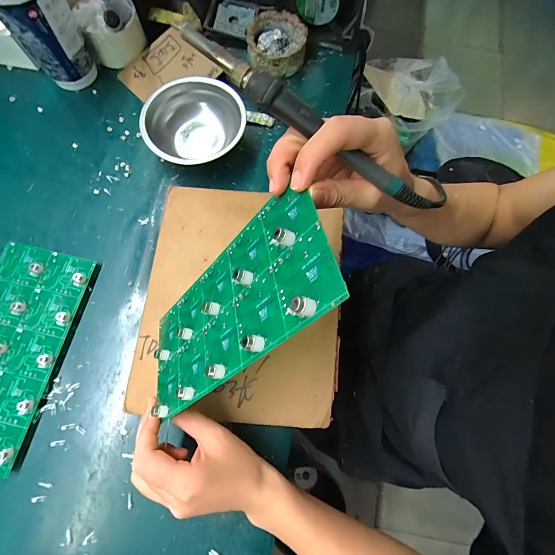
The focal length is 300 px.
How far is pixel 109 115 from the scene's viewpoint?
42.6 cm

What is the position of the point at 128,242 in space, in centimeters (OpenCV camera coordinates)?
(-18.4, -4.4, 37.3)

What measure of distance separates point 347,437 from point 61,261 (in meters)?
0.487

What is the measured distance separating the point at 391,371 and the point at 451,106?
68.4 centimetres

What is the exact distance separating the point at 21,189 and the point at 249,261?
1.207ft

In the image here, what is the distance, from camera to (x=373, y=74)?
72.4 cm

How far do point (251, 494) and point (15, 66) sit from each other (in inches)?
25.49

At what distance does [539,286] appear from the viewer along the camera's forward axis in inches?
8.71

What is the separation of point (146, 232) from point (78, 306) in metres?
0.114

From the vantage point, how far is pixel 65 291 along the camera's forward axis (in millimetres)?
346

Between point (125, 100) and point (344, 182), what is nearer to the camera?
point (344, 182)

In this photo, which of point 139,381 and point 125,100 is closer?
point 139,381

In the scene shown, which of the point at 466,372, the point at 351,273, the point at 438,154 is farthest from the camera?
the point at 438,154

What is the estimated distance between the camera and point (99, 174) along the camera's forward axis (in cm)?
39.6

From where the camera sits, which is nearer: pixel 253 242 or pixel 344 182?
pixel 344 182

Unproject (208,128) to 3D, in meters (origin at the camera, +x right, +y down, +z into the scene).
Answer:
(-0.096, -0.208, 0.418)

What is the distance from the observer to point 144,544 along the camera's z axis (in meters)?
0.297

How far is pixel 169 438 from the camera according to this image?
0.974 feet

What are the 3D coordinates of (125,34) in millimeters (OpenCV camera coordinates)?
(-217, -348, 425)

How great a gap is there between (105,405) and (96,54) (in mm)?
479

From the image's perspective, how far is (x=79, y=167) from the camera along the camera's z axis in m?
0.400

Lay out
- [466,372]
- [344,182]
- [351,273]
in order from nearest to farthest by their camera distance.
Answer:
1. [344,182]
2. [466,372]
3. [351,273]

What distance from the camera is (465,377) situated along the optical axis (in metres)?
0.268
